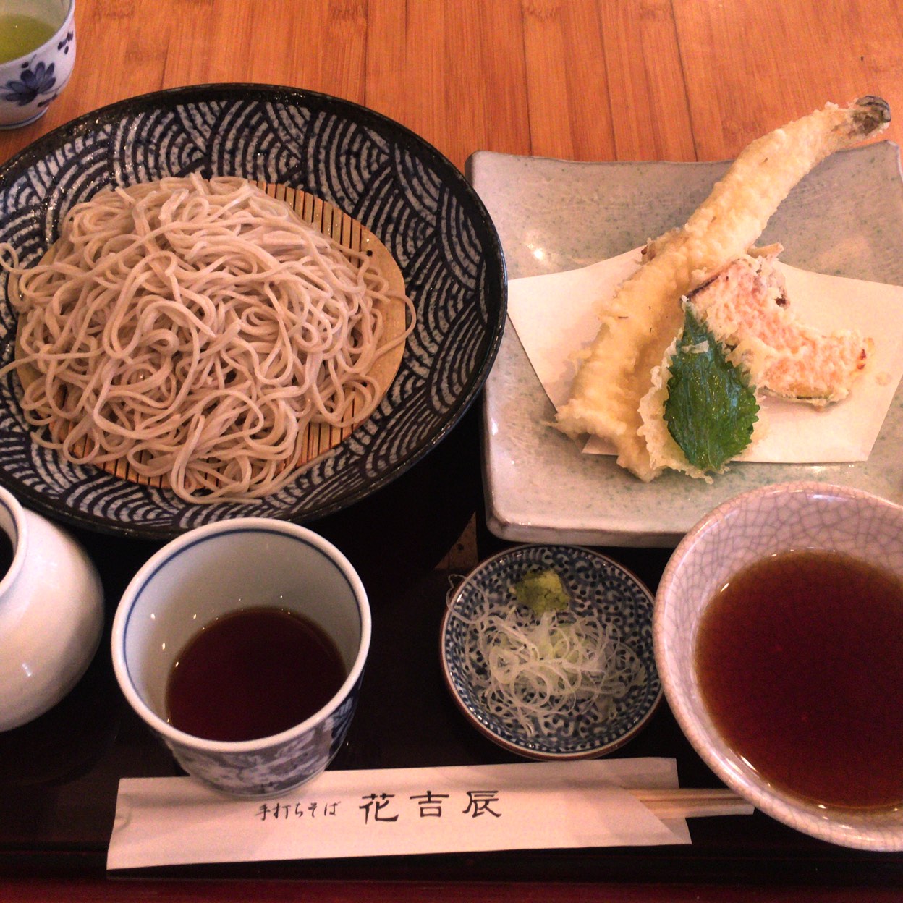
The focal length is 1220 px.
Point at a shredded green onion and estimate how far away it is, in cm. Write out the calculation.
Location: (546, 666)
Endpoints: (465, 645), (642, 681)
Apparent span = √((642 - 465)² + (681 - 645)²) = 181 px
Actual span ≈ 6.2 cm
Distance from the camera = focal length × actual span / apparent span = 1220 × 6.2 / 181 = 41.8 cm
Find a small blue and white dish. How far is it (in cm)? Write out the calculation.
Location: (584, 603)
Endpoints: (476, 568), (634, 734)
Apparent span = √((634 - 476)² + (734 - 568)²) = 229 px
Actual span ≈ 8.0 cm
Distance from the camera = focal length × actual span / apparent span = 1220 × 8.0 / 229 = 42.6 cm
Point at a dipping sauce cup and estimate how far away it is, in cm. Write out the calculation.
Location: (229, 590)
Endpoints: (229, 520), (258, 794)
Apparent span = √((258 - 229)² + (794 - 520)²) = 276 px
Actual span ≈ 8.6 cm
Distance from the camera = focal length × actual span / apparent span = 1220 × 8.6 / 276 = 38.0 cm
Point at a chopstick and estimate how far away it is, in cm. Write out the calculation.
Location: (692, 802)
Endpoints: (627, 791), (754, 807)
Apparent span = √((754 - 627)² + (807 - 791)²) = 128 px
Actual span ≈ 4.1 cm
Distance from the camera = focal length × actual span / apparent span = 1220 × 4.1 / 128 = 39.1 cm
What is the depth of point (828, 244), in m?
0.546
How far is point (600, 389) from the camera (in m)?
0.476
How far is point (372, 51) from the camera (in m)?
0.627
